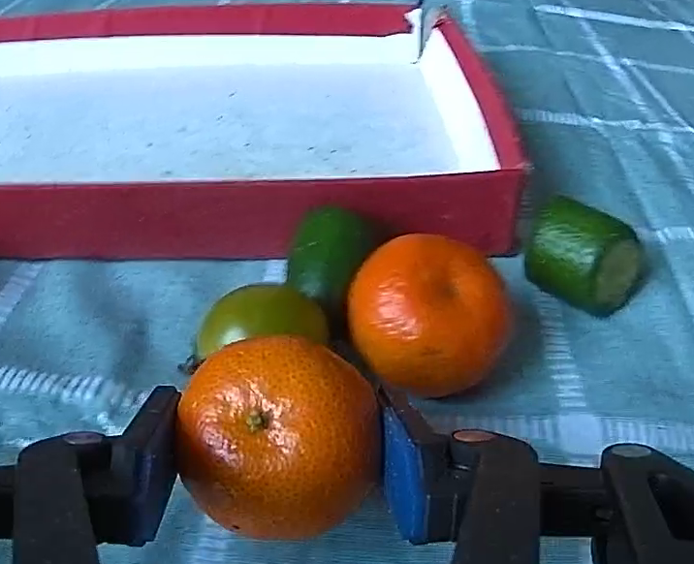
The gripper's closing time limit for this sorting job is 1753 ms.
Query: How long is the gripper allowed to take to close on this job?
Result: 1753 ms
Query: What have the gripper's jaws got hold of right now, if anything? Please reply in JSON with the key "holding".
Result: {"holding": "orange mandarin"}
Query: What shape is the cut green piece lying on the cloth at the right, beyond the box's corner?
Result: A short cylinder
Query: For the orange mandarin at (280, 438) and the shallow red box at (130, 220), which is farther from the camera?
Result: shallow red box
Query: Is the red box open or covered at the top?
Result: The red box is open at the top.
